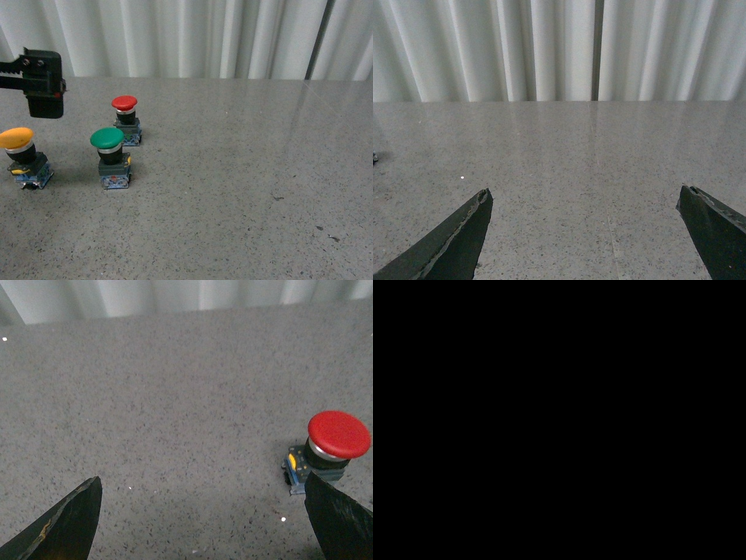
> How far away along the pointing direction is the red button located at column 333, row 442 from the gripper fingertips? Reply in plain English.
Only counting the approach direction, the red button located at column 333, row 442 is forward of the fingertip plane by 5.3 cm.
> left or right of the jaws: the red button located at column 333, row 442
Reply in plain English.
Compared with the jaws, the red button located at column 333, row 442 is off to the right.
